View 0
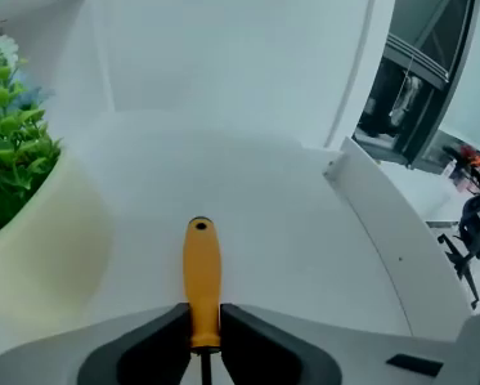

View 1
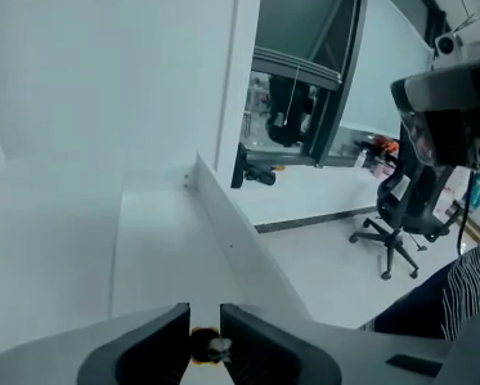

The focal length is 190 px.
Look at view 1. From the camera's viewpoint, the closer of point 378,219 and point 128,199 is point 128,199.
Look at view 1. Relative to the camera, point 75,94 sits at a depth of 20.1in.
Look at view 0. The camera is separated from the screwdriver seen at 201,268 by 4.6in.
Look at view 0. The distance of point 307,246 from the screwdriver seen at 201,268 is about 10.5in.
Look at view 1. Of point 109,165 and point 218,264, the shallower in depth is point 218,264.
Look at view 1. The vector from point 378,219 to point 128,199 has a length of 86.5in.
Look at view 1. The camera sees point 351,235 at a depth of 60.1in.
